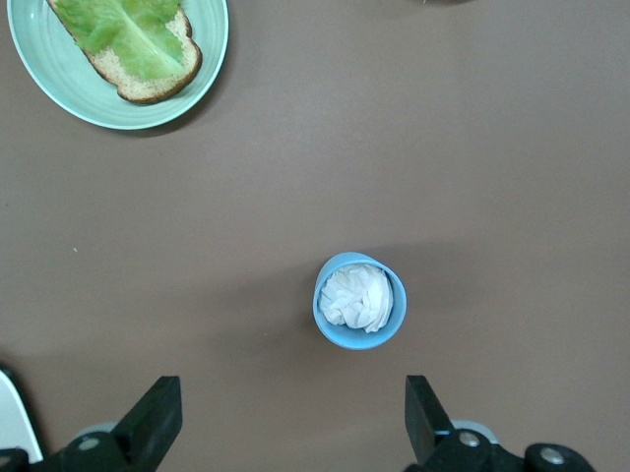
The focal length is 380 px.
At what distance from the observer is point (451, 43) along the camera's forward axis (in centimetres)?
39.3

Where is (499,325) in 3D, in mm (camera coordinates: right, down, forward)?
(209, 99, 438)

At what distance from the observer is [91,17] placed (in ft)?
1.148

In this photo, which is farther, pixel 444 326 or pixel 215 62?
pixel 444 326

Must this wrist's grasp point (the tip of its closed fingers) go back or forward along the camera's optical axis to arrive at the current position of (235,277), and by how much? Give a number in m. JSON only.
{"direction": "forward", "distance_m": 0.255}

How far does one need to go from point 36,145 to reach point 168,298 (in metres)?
0.208

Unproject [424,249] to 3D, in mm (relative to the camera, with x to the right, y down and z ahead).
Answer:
(118, 10, 422)

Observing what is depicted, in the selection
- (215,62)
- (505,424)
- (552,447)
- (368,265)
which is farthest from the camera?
(505,424)

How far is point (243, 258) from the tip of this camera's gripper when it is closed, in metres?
0.265

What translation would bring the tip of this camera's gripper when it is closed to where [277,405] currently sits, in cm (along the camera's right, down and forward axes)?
(-3.7, 13.0, 27.7)

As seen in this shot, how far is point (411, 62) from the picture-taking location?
39.4 cm

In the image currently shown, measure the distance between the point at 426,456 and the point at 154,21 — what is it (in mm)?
405

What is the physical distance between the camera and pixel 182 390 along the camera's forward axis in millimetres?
435

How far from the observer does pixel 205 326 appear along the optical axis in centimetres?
42.5

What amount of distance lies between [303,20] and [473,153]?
226 millimetres

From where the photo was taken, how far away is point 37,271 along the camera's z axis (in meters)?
0.409

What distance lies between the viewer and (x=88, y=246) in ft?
1.338

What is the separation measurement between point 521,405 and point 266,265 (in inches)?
13.64

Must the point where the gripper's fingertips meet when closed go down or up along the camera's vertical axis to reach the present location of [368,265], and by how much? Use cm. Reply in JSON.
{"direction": "up", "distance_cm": 3.9}

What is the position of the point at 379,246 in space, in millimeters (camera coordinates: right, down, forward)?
(67, 7, 420)

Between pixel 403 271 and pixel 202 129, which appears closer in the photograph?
pixel 202 129

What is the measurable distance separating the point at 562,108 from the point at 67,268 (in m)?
0.562

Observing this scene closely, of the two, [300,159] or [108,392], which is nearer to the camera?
[300,159]

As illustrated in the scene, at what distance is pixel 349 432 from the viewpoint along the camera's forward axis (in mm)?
449

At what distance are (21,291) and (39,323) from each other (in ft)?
0.130

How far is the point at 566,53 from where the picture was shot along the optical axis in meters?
0.398

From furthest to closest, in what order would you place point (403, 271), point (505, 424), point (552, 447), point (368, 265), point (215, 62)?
1. point (505, 424)
2. point (403, 271)
3. point (215, 62)
4. point (368, 265)
5. point (552, 447)
